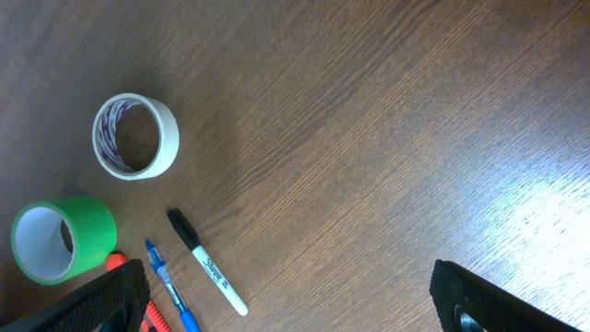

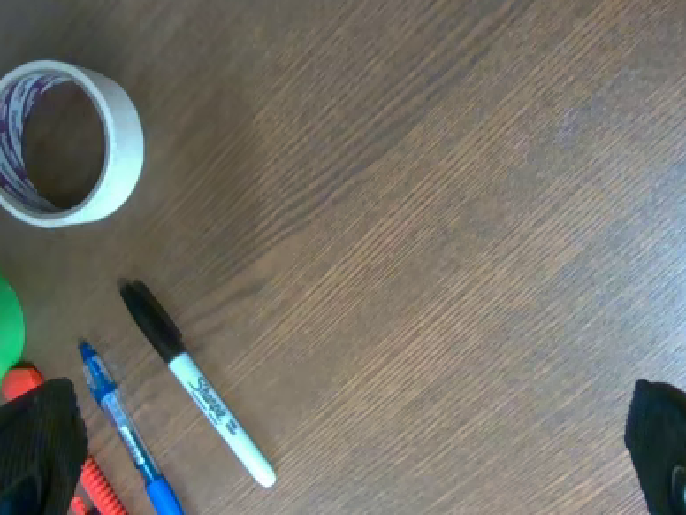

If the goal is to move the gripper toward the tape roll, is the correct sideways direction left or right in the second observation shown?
left
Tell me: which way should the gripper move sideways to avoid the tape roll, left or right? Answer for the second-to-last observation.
right
